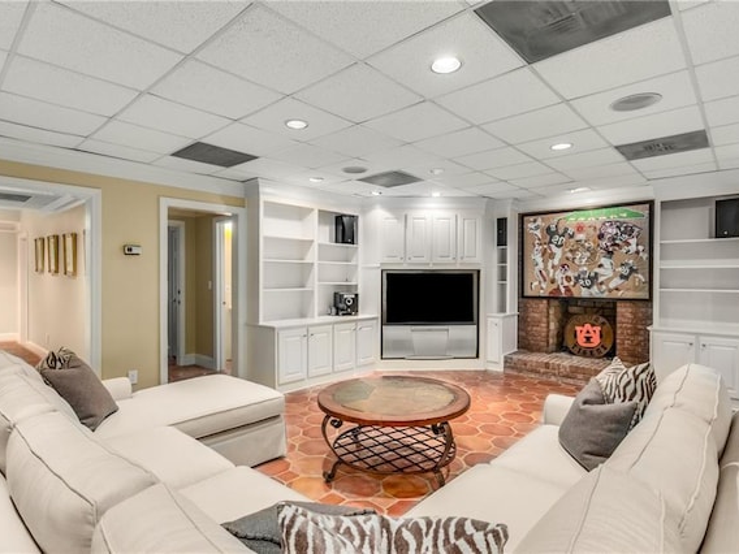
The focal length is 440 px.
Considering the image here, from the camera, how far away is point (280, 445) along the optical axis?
3303 millimetres

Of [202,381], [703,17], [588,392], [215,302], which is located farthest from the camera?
[215,302]

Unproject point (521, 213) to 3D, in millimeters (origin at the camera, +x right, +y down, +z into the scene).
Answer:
(2244, -936, 6574)

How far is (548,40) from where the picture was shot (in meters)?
2.12

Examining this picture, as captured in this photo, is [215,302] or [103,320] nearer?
[103,320]

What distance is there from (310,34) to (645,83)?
1963 mm

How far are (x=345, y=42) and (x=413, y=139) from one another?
5.17 feet

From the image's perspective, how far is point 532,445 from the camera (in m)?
2.40

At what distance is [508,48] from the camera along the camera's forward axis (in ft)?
7.14

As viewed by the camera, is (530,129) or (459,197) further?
(459,197)

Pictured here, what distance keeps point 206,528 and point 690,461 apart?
134 cm

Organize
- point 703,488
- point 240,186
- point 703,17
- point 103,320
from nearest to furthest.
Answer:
point 703,488 → point 703,17 → point 103,320 → point 240,186

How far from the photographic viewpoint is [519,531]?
1.61m

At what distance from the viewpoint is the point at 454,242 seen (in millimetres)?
6407

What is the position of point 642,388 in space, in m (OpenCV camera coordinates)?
(1.36, 0.56, 2.22)

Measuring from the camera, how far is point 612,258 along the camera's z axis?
5813mm

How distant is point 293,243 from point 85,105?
3338 millimetres

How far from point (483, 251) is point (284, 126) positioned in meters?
3.92

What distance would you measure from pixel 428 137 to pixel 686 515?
2996 millimetres

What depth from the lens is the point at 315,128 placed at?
3317mm

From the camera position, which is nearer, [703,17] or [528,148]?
[703,17]

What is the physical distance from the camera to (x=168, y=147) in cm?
383

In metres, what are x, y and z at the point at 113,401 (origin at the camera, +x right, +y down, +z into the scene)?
(-1.70, 0.82, 2.89)
